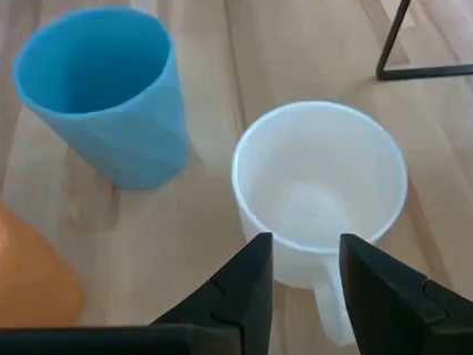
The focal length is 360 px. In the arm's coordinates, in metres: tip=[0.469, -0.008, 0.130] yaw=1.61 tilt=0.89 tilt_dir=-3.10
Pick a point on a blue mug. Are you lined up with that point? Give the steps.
Blue mug: at (104, 93)
Where the gripper would land if it went straight down: (297, 328)
Error right in the picture ≈ -0.138 m
Error up in the picture ≈ 0.149 m
Picture right, in the arm's axes = (cos(yaw), sin(yaw)) = (cos(1.61), sin(1.61)) = (-0.039, 0.999)
Picture up, in the arm's axes = (-sin(yaw), cos(yaw)) = (-0.999, -0.039)
Move = error right * picture right + error up * picture up = -0.138 * (-0.039, 0.999) + 0.149 * (-0.999, -0.039) = (-0.143, -0.144) m
Target = tip + move = (0.469, -0.008) + (-0.143, -0.144) = (0.326, -0.152) m
Distance to move = sqrt((-0.143)^2 + (-0.144)^2) = 0.203 m
Lined up (within 0.02 m)? 0.203 >= 0.02, so no
